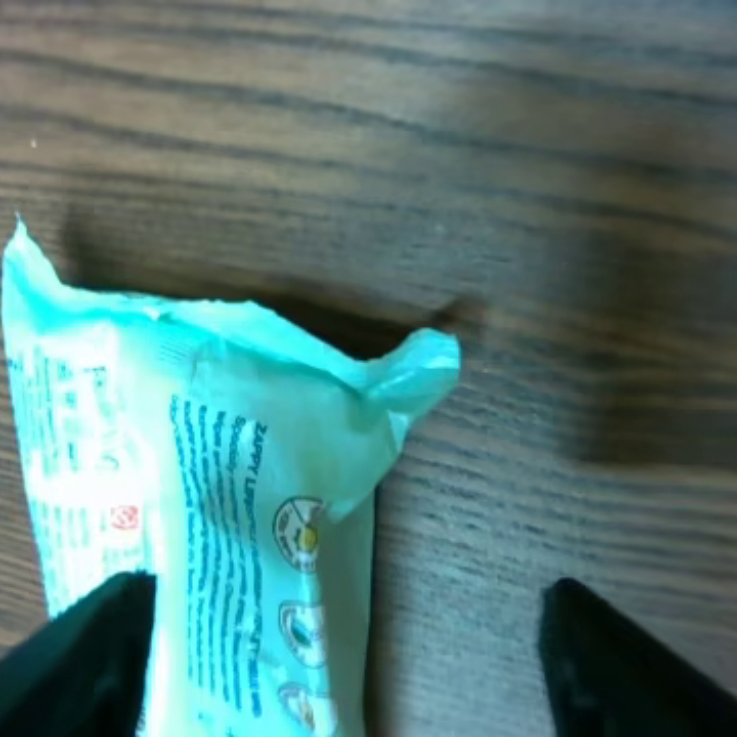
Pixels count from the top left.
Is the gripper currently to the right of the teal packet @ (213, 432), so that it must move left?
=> Yes.
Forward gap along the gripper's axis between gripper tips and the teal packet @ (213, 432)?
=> ~1.7cm.
